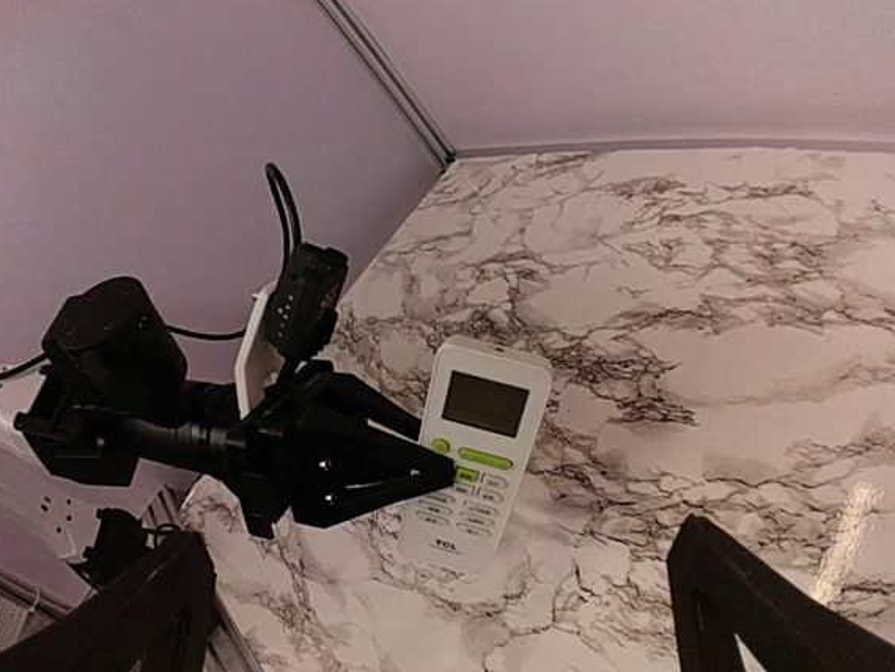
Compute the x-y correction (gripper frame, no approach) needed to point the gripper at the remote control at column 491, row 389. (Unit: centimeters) 2.6cm to the right and 6.4cm down.
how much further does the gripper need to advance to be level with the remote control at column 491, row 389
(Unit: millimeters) Approx. 140mm.
